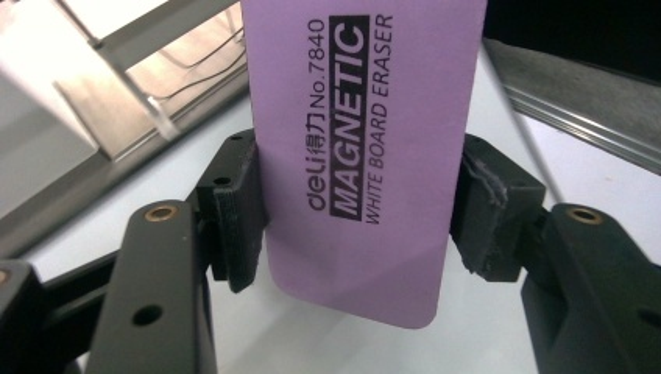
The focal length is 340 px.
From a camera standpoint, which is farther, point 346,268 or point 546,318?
point 346,268

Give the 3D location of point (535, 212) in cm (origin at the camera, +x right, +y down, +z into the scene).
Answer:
(4.8, 0.6, 8.0)

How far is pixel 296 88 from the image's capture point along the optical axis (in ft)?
0.285

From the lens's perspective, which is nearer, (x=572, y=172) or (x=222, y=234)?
(x=222, y=234)

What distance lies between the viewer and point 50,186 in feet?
4.397

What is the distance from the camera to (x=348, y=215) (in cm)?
9.7

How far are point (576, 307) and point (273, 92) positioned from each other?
0.080 meters

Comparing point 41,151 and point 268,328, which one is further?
point 41,151

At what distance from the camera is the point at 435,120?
8.1 centimetres

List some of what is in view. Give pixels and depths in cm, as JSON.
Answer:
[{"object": "purple magnetic whiteboard eraser", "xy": [362, 147], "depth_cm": 8.8}]

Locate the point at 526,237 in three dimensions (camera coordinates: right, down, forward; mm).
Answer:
(46, 12, 79)

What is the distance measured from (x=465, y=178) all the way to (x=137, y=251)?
0.263 feet

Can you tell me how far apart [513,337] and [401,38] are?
29.6 cm

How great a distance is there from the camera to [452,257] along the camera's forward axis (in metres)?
0.327

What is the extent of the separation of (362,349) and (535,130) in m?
0.315

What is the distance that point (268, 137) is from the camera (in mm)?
95

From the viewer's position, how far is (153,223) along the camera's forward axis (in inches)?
2.87

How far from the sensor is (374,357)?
0.292 metres
